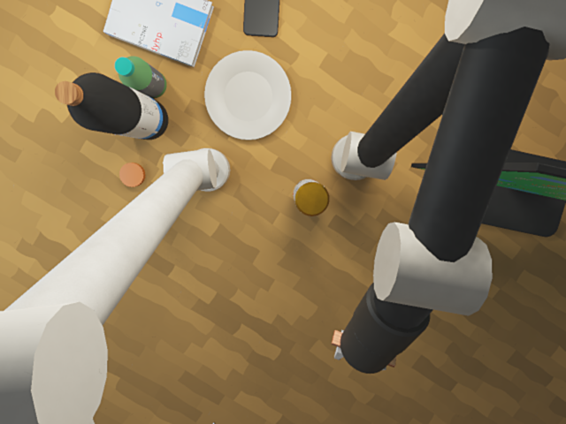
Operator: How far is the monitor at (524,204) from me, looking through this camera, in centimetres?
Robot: 82.8 cm
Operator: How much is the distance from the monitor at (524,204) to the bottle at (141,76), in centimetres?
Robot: 83.2 cm
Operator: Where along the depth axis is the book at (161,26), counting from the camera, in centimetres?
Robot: 76.9 cm
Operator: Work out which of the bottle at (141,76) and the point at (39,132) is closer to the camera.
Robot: the bottle at (141,76)
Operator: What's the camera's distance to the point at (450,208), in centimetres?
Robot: 30.6 cm
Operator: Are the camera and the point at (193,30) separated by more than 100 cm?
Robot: no
